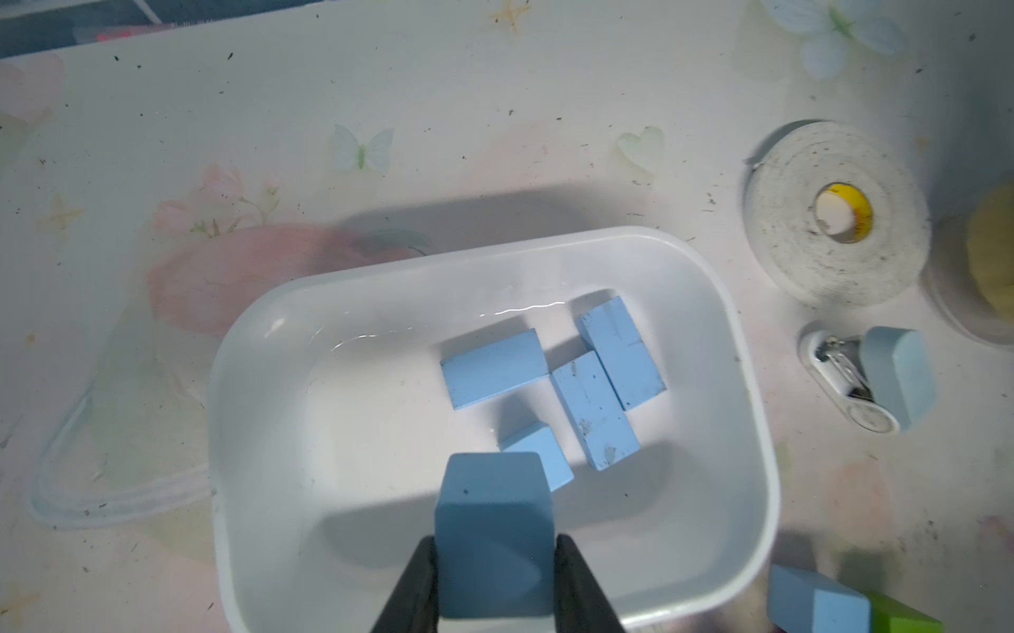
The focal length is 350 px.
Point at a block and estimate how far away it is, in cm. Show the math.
Location: (494, 535)
Edges: (434, 536), (554, 533)
Size in pixels = √((554 - 434)² + (536 - 533)²) = 120 px
True size ≈ 2.8 cm
Depth = focal length × true size / size in pixels = 350 × 2.8 / 120 = 8.2 cm
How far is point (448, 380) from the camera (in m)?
0.21
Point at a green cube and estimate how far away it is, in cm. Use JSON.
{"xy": [889, 614], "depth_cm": 19.6}
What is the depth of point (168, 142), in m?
0.24
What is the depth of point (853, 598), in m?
0.19
